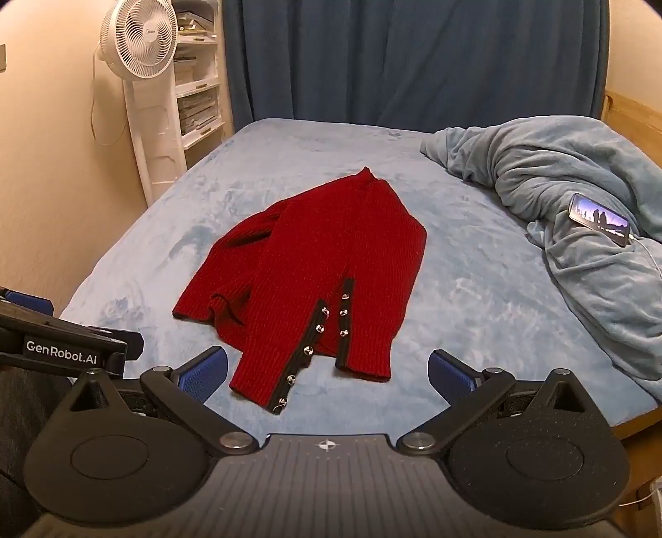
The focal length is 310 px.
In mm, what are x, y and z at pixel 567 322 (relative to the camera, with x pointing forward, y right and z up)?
(457, 455, -84)

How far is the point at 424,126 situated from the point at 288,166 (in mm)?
848

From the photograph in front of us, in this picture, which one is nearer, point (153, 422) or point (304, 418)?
point (153, 422)

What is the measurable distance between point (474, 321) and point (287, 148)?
931mm

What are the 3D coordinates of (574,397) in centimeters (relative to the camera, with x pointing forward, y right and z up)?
(6.4, 7.2, -3.5)

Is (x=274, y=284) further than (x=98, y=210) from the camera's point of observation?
No

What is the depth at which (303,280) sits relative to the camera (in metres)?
0.466

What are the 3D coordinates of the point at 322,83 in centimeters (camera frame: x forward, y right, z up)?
(129.4, -3.1, 94.7)

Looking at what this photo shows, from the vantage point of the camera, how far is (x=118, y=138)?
3.147 ft

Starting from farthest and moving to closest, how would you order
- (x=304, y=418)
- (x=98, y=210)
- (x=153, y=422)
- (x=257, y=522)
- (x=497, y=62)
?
(x=497, y=62) > (x=98, y=210) > (x=304, y=418) > (x=153, y=422) > (x=257, y=522)

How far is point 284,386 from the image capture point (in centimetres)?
36.2

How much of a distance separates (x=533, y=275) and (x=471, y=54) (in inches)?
47.18

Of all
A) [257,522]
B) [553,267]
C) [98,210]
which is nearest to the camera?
[257,522]

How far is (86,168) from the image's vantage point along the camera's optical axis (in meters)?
0.823

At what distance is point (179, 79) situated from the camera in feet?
3.432

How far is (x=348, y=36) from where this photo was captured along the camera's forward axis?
3.658 ft

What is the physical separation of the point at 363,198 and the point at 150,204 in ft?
2.971

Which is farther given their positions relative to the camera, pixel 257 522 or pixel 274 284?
pixel 274 284

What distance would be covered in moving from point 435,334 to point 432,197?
503 mm

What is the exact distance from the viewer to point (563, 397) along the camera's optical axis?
6.9 cm

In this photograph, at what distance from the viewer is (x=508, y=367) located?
39.5 cm

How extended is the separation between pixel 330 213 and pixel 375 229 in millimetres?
98

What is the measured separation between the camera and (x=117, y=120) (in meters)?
0.918
